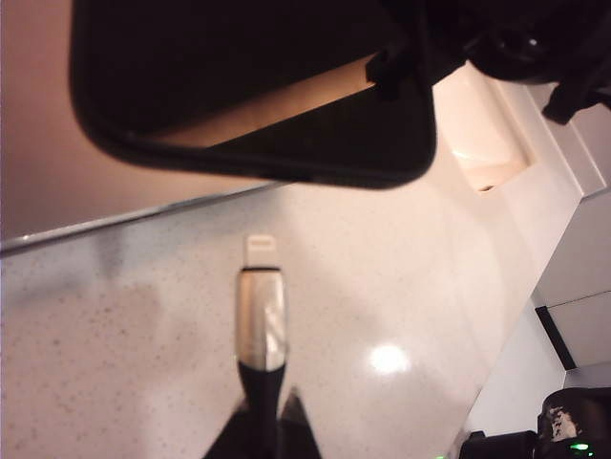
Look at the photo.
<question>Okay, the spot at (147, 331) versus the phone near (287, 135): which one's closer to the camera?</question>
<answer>The phone near (287, 135).</answer>
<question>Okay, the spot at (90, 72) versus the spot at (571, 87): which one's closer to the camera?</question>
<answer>The spot at (90, 72).</answer>
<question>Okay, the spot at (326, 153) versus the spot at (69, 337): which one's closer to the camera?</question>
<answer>The spot at (326, 153).</answer>
